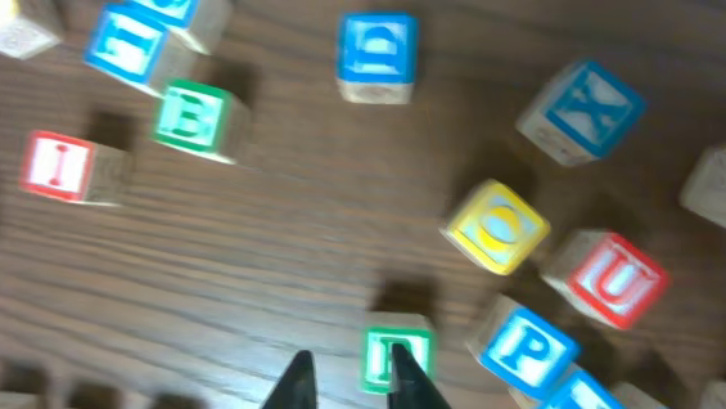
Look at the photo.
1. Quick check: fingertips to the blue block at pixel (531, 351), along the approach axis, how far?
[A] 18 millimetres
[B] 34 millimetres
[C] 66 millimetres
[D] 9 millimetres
[C] 66 millimetres
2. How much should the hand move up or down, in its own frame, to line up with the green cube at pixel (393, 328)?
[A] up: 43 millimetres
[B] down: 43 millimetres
[B] down: 43 millimetres
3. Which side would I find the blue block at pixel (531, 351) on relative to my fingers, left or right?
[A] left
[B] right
[B] right
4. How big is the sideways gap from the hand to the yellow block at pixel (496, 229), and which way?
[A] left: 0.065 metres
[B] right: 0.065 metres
[B] right: 0.065 metres
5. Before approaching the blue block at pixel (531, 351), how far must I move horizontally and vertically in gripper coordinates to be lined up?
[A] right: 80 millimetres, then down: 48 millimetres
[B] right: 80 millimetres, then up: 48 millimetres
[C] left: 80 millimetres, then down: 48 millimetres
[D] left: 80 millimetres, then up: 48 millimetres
[A] right: 80 millimetres, then down: 48 millimetres
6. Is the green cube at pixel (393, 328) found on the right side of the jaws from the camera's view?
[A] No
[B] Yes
[B] Yes
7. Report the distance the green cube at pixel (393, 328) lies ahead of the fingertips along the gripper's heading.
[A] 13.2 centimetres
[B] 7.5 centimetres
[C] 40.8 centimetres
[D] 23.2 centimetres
[B] 7.5 centimetres
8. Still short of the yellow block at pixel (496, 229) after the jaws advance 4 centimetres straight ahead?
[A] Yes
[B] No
[A] Yes
